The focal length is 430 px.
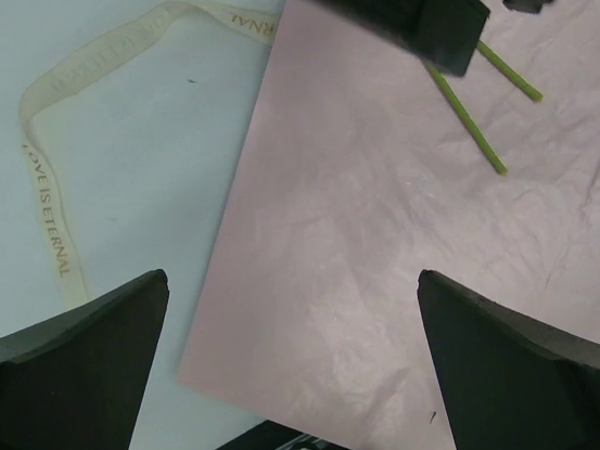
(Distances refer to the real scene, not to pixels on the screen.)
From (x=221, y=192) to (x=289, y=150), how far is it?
0.208 ft

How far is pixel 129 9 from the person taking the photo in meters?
0.322

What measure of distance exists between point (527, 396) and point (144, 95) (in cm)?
32.9

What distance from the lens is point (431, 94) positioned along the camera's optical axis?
0.324 meters

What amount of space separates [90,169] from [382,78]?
0.242 m

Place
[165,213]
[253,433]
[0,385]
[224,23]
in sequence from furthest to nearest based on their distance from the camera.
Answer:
[253,433], [165,213], [224,23], [0,385]

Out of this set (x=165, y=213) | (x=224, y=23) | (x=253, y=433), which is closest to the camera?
(x=224, y=23)

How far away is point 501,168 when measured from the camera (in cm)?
32.7

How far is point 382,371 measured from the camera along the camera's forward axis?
0.352m

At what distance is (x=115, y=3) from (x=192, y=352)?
28.3cm

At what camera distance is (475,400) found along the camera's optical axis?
0.102 m

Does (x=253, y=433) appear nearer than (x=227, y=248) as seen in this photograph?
No

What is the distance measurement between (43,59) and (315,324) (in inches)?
11.85

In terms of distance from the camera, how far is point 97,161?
341 mm

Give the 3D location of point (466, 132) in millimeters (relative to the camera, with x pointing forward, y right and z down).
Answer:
(327, 127, -70)

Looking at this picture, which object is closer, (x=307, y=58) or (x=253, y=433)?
(x=307, y=58)

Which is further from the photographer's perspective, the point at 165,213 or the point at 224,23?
the point at 165,213

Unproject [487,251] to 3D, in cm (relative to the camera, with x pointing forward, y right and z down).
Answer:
(33.8, 14.9, 2.1)

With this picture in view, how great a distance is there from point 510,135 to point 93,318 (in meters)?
0.322

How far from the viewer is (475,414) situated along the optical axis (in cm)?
10.2

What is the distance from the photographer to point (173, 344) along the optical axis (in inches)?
14.15

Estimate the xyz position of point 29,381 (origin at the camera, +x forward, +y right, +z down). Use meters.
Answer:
(0.073, -0.047, 0.027)

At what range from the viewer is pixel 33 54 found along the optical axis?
0.329 metres
